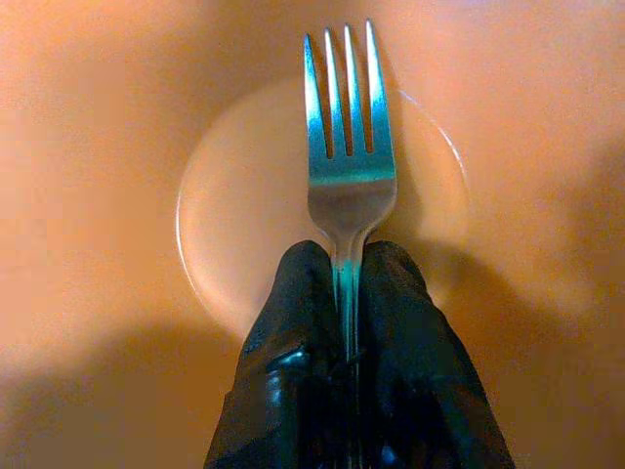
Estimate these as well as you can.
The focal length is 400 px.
> How far off is the point at <80, 58> from whoever took this picture?
[1] 20.8cm
[2] 11.0cm
[2] 11.0cm
> What distance separates the point at <28, 21> from the point at <293, 277>?
[1] 7.3cm
[2] 5.2cm
[3] 10.3cm
[4] 3.7cm
[3] 10.3cm
> From this vantage point, how far off is the point at <293, 277>?
[1] 15.7cm
[2] 7.7cm
[2] 7.7cm
> i need the depth for the point at <535, 200>
[1] 5.8cm
[2] 10.5cm
[2] 10.5cm
> Report the depth value at the point at <145, 335>.
[1] 3.4cm
[2] 11.2cm
[3] 6.2cm
[2] 11.2cm
> What distance separates the point at <86, 125> from the camera?
[1] 19.2cm
[2] 11.4cm
[3] 32.3cm
[4] 54.3cm
[2] 11.4cm
> Distance of the point at <530, 211> from the lens?
[1] 3.1cm
[2] 5.7cm
[3] 10.5cm
[4] 19.2cm
[3] 10.5cm
> In this picture, how far from the camera is the point at <28, 21>?
[1] 21.7cm
[2] 10.8cm
[2] 10.8cm
